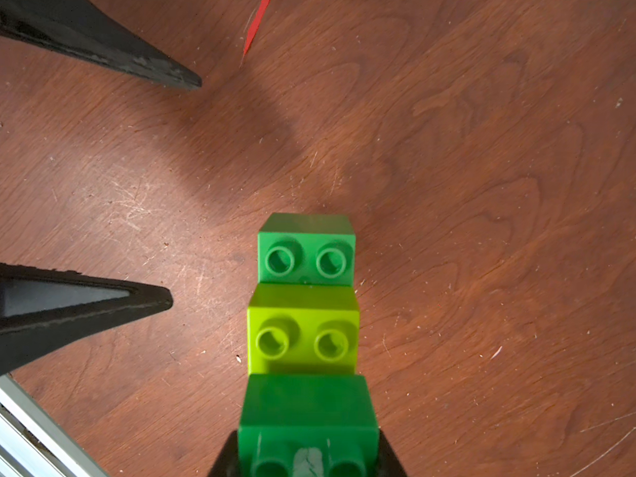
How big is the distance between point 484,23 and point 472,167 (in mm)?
81

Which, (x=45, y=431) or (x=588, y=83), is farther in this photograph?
(x=45, y=431)

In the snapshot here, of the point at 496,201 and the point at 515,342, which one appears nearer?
the point at 496,201

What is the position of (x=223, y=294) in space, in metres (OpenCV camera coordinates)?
(-0.071, 0.039, 0.255)

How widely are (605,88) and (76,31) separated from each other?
0.962 ft

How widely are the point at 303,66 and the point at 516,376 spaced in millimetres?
274

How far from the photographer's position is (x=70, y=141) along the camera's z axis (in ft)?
0.741

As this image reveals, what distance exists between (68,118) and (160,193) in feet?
0.232

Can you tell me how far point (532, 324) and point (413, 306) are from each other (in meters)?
0.096

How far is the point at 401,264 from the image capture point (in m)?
0.256

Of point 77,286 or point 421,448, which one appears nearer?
point 77,286

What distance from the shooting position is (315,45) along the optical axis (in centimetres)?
22.0

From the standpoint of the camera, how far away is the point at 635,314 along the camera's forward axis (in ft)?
0.899

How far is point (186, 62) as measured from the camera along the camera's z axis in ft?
0.717

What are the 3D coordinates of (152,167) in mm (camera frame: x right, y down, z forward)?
(-112, -44, 232)

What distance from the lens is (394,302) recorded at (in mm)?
262

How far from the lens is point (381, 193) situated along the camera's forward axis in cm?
24.4

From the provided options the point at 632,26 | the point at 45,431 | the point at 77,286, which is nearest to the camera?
the point at 77,286

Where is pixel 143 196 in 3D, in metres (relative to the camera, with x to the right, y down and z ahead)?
(-0.121, -0.027, 0.236)

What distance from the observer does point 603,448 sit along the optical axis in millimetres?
303

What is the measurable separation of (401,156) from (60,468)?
368 mm

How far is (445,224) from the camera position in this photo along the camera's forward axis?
9.86 inches

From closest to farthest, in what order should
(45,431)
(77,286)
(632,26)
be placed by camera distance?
(77,286) → (632,26) → (45,431)
